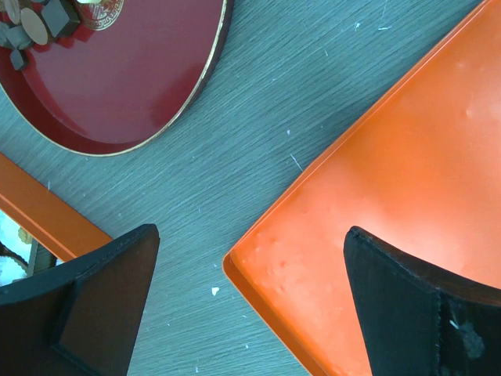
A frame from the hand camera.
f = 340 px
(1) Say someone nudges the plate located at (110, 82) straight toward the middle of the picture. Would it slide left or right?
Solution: Right.
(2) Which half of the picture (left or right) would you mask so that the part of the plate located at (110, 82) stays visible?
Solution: Right.
